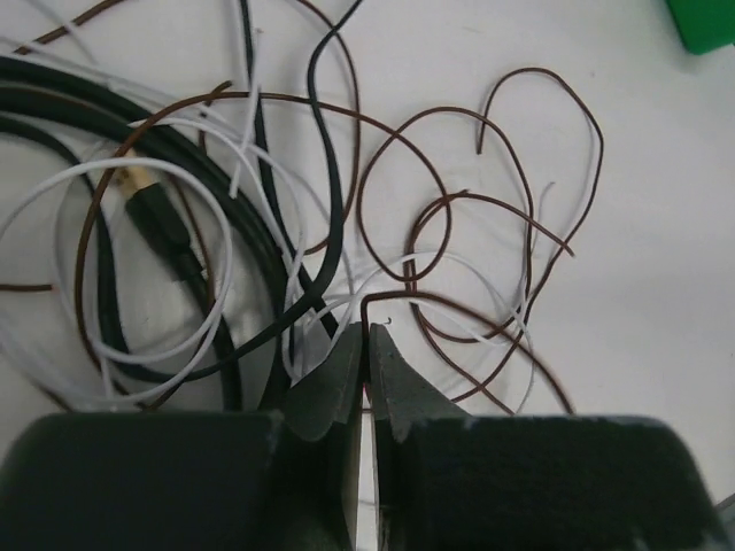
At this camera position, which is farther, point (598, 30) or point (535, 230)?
point (598, 30)

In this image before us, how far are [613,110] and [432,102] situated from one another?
0.13 meters

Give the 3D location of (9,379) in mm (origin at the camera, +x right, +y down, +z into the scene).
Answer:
(-93, 25, 115)

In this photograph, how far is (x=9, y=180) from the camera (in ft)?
0.39

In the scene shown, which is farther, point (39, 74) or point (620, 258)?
point (620, 258)

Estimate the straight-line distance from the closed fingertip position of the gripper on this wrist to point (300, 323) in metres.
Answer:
0.02

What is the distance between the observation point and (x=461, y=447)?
0.03 metres

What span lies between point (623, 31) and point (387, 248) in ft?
0.69

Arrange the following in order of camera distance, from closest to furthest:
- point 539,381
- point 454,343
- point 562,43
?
point 454,343
point 539,381
point 562,43

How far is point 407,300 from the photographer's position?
0.18 meters

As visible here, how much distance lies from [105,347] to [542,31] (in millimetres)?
238

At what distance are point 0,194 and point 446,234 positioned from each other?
5.67 inches

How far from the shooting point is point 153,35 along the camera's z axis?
5.37 inches

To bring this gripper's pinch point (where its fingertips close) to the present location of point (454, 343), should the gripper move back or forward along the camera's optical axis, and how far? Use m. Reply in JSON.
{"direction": "forward", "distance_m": 0.037}

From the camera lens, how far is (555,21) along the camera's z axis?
230mm

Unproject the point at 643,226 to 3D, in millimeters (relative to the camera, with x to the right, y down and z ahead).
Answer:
(157, -32, 257)

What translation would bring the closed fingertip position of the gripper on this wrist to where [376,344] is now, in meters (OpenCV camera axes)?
(0.003, -0.001, -0.029)

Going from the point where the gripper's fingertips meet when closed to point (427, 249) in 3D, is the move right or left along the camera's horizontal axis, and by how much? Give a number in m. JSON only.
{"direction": "right", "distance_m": 0.025}

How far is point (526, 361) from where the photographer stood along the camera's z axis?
0.21 metres

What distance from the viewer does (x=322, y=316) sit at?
0.503 ft

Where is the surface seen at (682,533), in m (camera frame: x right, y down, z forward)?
(0.020, 0.016, 0.029)

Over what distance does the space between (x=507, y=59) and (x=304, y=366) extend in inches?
6.68

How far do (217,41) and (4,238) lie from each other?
86mm

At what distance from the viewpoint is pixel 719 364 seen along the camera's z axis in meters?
0.29

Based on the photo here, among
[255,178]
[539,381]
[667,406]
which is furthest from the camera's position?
[667,406]

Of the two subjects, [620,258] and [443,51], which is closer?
[443,51]

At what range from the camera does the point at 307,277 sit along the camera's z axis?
0.491 ft
